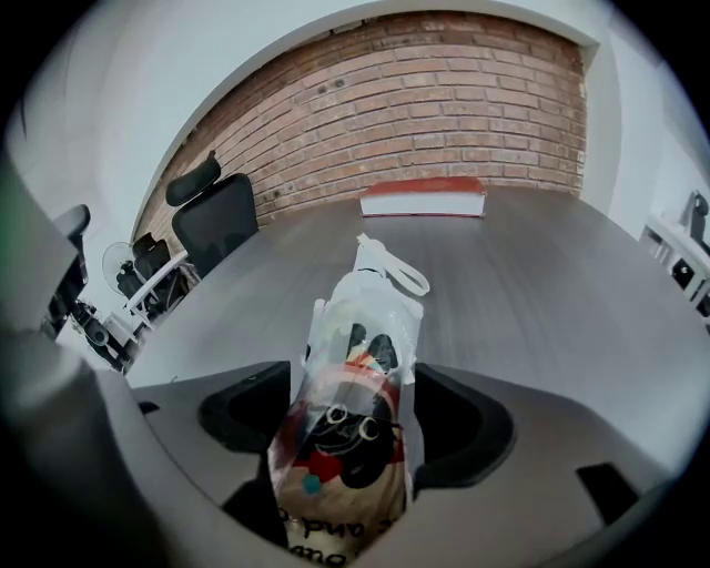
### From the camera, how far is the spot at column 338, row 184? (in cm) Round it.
70

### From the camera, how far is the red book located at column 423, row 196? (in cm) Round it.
32

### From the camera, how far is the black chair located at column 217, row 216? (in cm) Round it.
65

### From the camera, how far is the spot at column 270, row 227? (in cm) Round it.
60

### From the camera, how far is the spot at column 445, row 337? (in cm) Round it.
14

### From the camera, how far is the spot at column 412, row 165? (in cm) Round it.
58

